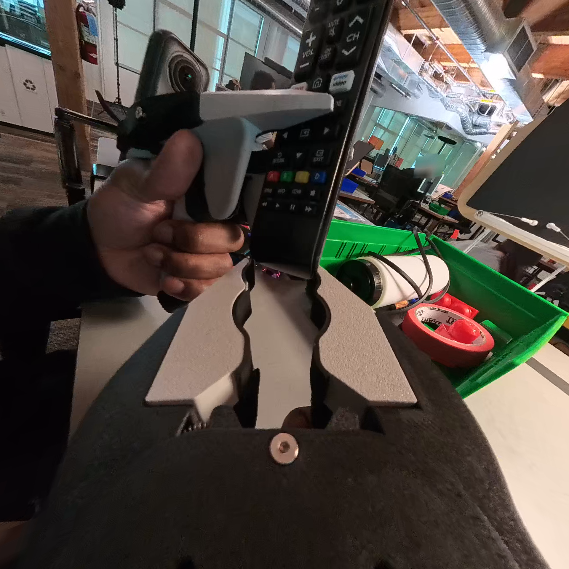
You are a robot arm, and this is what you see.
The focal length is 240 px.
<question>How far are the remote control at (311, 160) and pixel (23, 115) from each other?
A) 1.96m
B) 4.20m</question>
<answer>B</answer>
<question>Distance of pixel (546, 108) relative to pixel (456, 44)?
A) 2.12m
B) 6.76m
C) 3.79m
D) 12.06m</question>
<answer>A</answer>
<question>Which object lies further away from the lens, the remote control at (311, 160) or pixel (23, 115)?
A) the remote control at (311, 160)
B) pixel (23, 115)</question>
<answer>B</answer>
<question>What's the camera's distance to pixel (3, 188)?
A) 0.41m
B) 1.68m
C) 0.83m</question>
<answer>B</answer>
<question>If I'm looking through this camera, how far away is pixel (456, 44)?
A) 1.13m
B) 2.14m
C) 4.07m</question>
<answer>C</answer>
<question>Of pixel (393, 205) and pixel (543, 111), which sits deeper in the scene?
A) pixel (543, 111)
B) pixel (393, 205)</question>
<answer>A</answer>
